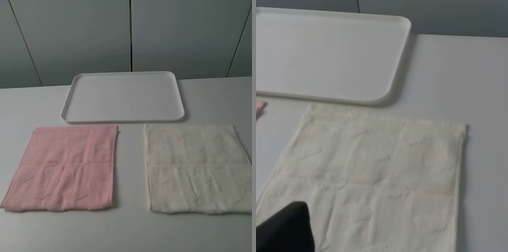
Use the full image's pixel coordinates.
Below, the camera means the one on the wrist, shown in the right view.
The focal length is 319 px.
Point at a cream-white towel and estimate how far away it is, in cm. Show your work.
Position in the image: (377, 181)
Endpoints: (272, 175), (458, 192)
Size in the image = √((458 − 272)² + (192 − 175)²) = 187 px
Real size ≈ 25.1 cm
Distance from the camera = focal length × real size / size in the image = 319 × 25.1 / 187 = 42.8 cm
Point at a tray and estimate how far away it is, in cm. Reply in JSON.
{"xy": [334, 53], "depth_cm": 62.1}
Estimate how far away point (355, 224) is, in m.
0.388
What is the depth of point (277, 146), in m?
0.471
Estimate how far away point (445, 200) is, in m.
0.408
